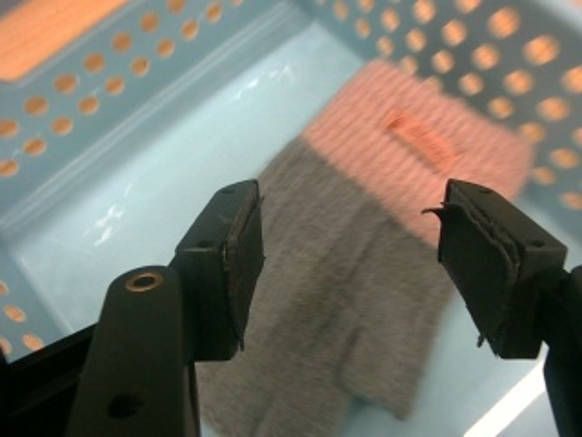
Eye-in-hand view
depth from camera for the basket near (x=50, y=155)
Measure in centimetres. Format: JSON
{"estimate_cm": 19.6}

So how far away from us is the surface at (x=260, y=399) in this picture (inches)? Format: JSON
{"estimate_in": 6.0}

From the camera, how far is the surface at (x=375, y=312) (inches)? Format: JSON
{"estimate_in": 5.8}

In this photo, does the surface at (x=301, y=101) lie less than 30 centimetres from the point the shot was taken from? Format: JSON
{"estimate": true}

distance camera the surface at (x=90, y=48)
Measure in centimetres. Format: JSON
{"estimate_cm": 17.2}

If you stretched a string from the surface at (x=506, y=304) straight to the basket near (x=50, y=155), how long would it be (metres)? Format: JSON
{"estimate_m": 0.203}

